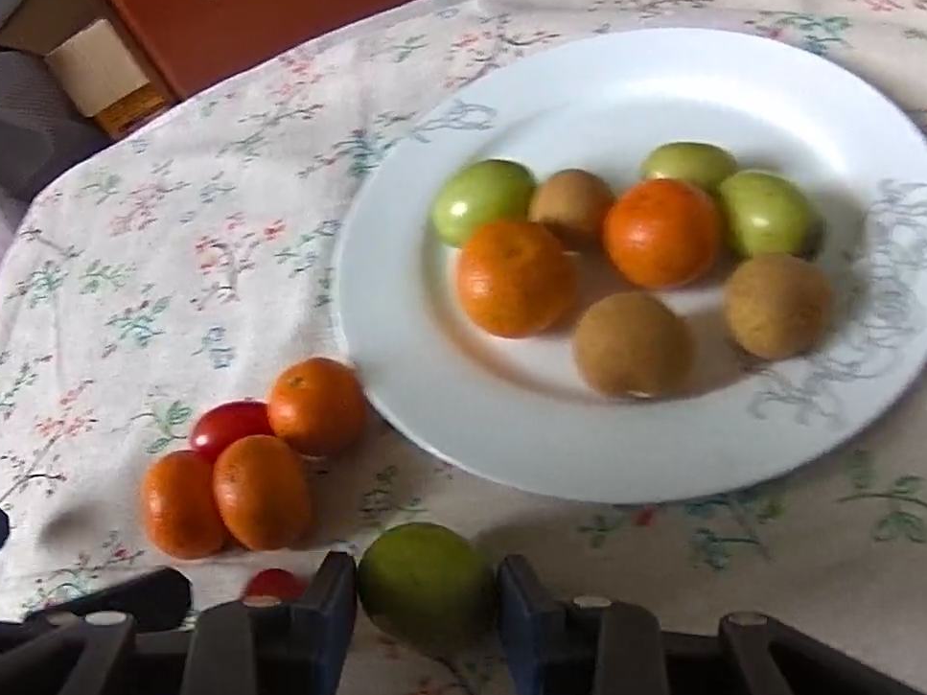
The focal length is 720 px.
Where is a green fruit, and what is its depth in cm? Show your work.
Position in the image: (423, 582)
Edge pixels: (402, 639), (457, 534)
Apparent size = √((457 - 402)² + (639 - 534)²) = 119 px
Actual size ≈ 2.4 cm
Distance = focal length × actual size / apparent size = 720 × 2.4 / 119 = 14.5 cm
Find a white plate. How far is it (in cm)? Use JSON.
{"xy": [508, 413], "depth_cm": 19.0}
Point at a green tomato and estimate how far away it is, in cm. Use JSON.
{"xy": [769, 215], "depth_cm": 17.2}
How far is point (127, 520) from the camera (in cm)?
23.8
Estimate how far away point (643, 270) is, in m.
0.188
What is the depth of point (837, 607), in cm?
13.9
